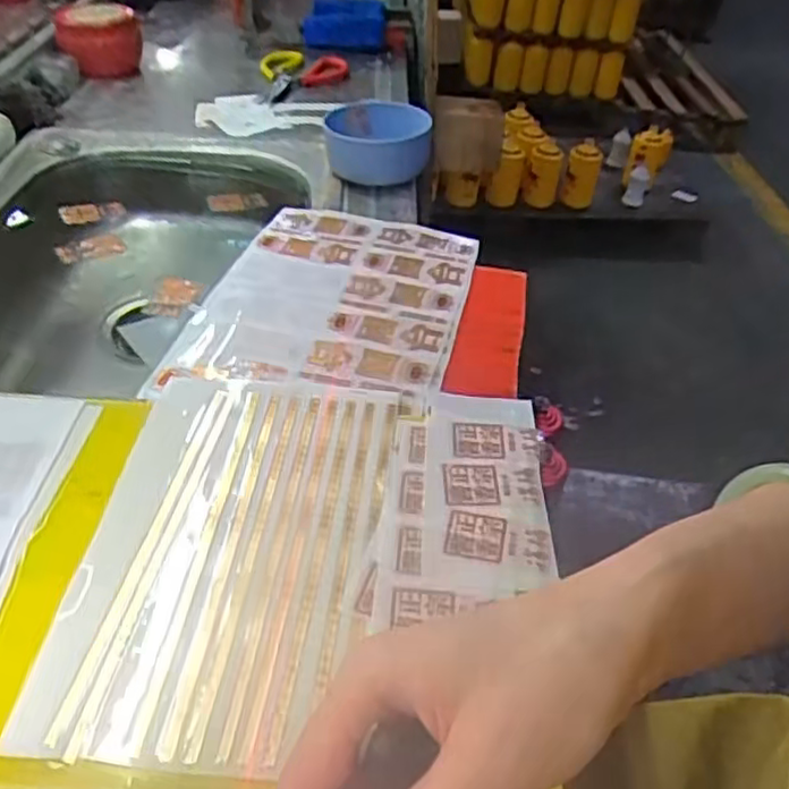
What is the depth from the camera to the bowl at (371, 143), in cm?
77.7
